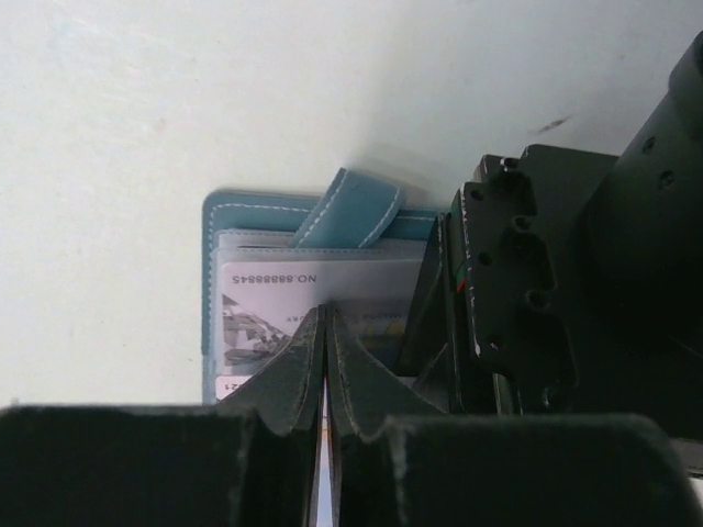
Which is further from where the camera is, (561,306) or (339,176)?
(339,176)

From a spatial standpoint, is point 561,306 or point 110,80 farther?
point 110,80

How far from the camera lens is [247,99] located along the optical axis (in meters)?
0.135

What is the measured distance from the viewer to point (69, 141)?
0.130 meters

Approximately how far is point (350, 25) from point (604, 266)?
0.092 metres

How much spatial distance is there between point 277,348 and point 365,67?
0.090 metres

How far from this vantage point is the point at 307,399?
7.9 cm

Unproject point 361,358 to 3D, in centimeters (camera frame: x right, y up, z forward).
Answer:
(0.2, -2.0, 10.1)

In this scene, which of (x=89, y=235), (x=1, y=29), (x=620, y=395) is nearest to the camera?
(x=620, y=395)

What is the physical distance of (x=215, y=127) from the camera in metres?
0.137

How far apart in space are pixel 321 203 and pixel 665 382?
0.312 feet

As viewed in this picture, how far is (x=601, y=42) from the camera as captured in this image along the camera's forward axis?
149mm

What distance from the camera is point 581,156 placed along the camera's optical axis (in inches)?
4.86

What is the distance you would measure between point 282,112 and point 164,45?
36 millimetres

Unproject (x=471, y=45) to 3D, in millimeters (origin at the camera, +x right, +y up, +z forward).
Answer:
(35, 65, 141)

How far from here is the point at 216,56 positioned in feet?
0.423

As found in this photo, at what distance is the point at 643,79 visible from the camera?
156mm
